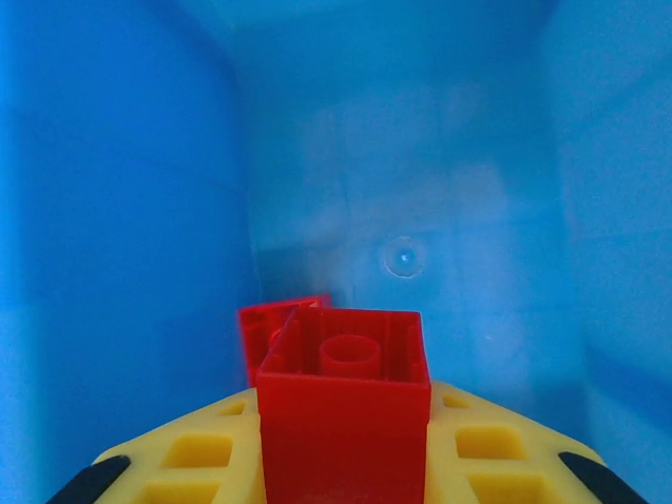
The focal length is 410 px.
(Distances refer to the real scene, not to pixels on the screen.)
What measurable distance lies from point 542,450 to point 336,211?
12.5 centimetres

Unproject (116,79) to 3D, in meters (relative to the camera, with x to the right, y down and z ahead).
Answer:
(-0.056, -0.044, 0.104)

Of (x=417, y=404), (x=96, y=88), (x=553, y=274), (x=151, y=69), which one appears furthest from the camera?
(x=553, y=274)

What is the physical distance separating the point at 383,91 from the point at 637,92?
0.092 m

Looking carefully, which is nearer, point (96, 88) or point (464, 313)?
point (96, 88)

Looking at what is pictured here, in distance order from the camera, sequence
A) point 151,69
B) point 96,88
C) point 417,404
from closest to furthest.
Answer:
point 417,404 < point 96,88 < point 151,69

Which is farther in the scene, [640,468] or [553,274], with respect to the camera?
[553,274]

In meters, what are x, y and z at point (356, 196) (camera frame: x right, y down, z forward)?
(0.008, -0.023, 0.173)

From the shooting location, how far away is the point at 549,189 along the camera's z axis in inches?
6.28

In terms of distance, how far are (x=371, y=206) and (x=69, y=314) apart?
11.7 centimetres

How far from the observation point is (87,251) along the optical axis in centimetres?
8.9

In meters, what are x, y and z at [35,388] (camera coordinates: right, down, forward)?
(-0.055, 0.025, 0.074)

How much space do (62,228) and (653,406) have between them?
154mm

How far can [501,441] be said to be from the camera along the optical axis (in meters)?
0.067

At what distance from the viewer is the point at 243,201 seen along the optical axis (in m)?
0.174

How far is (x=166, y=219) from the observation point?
11.9 cm

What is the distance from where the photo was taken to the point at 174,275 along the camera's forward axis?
0.120 metres

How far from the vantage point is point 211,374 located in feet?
0.439

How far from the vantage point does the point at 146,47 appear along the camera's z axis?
0.386 ft

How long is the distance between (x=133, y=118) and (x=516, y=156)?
13.6 centimetres

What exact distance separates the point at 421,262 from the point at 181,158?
9.8 cm

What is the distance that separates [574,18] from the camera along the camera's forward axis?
132 millimetres

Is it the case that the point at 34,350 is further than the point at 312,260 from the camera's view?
No
